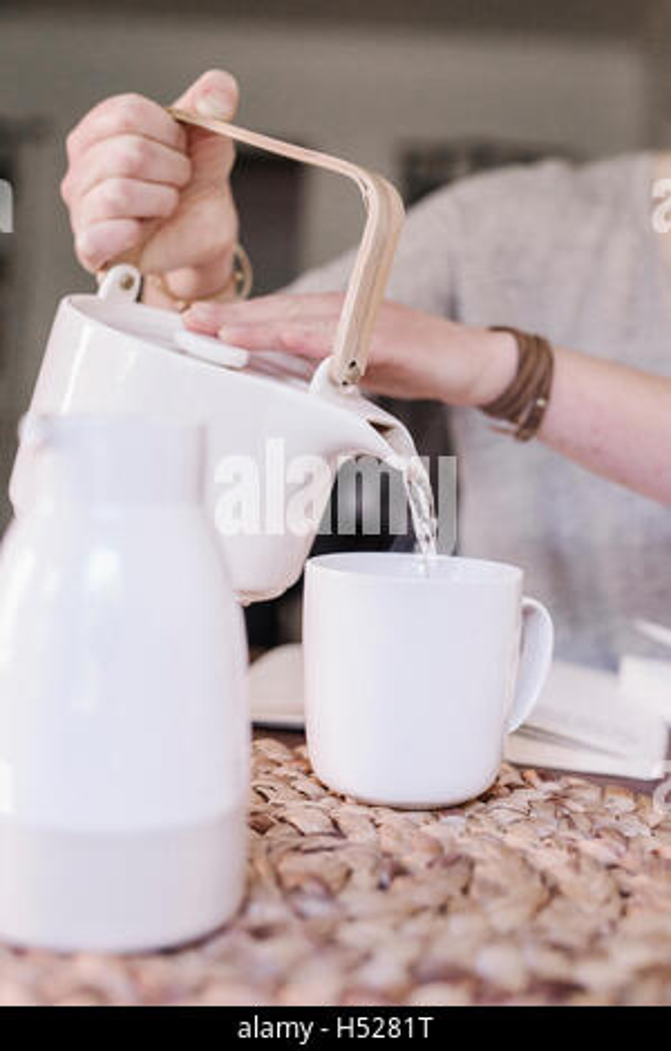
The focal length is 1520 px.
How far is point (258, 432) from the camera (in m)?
0.58
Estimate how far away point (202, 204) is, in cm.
84.2
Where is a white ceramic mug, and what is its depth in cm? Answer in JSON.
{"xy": [417, 674], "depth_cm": 57.4}
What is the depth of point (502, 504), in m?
1.18
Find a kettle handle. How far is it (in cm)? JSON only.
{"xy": [367, 249], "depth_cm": 61.5}
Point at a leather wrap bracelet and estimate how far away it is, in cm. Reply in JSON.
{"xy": [526, 385], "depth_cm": 87.5}
